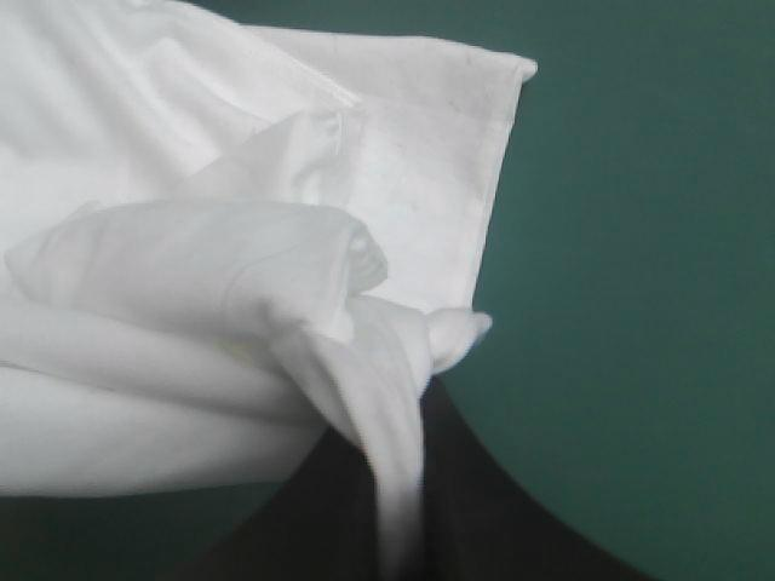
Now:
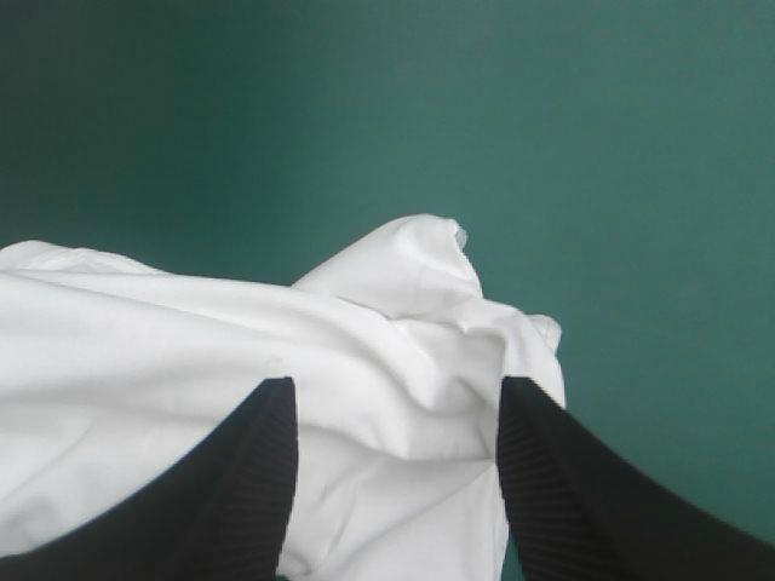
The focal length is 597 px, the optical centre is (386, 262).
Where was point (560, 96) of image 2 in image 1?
out of view
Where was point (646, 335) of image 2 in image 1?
[605, 82]
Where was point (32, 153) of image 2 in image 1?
out of view
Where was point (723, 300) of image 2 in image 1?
[669, 55]
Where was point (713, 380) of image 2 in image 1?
[663, 122]
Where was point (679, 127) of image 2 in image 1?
out of view
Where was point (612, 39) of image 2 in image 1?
out of view
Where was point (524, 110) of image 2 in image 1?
out of view
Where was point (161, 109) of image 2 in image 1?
out of view
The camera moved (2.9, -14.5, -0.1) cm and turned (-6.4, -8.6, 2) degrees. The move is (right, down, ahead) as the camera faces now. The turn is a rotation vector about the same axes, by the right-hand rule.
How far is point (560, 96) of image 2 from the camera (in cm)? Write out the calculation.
Same point in image 1: out of view, so can't triangulate
Estimated depth ≈ 25.1 cm
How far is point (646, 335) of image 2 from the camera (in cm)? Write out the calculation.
Same point in image 1: (605, 82)
Lens distortion: small
Corrected for the turn = (605, 82) rotated by (6.4, 8.6, -2) degrees = (718, -20)
Shift in y = -20 - 335 = -355 px
Pixels from centre = -20 - 262 = -282 px
Depth = (focal length · move down - pixels from centre · move ahead) / shift = (597 · (-14.5) - (-282) · (-0.1)) / (-355) = (-8656.5 - 28.2) / (-355) = -8684.7 / (-355) = 24.5 cm
